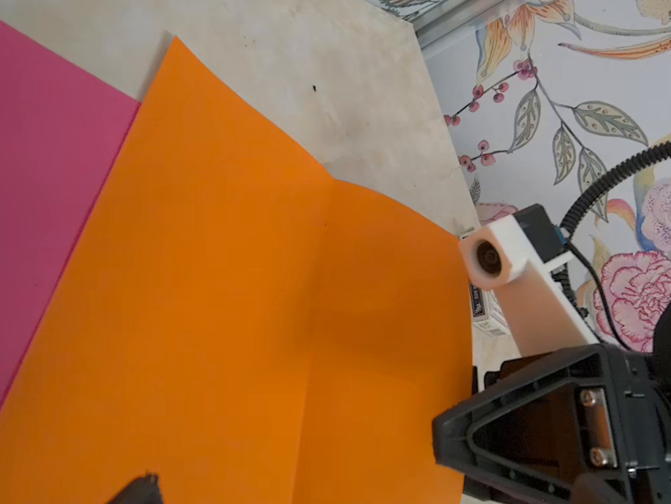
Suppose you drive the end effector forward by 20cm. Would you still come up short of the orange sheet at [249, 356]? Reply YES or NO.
NO.
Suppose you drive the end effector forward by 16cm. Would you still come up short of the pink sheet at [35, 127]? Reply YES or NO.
NO.
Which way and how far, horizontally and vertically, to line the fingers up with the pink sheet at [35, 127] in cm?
Left by 10.2cm / up by 5.9cm.
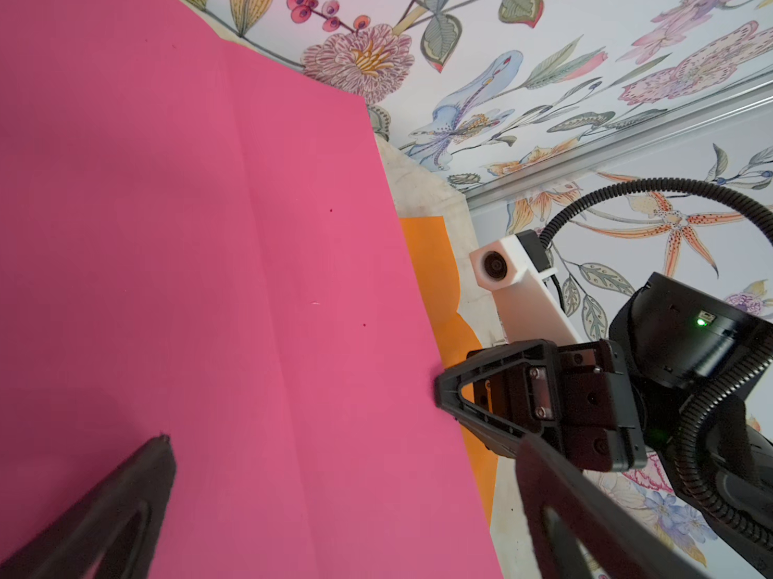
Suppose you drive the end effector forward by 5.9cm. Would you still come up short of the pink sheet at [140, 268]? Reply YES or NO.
NO.
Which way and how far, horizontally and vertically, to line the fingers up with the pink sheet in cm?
Left by 6.4cm / up by 3.6cm.
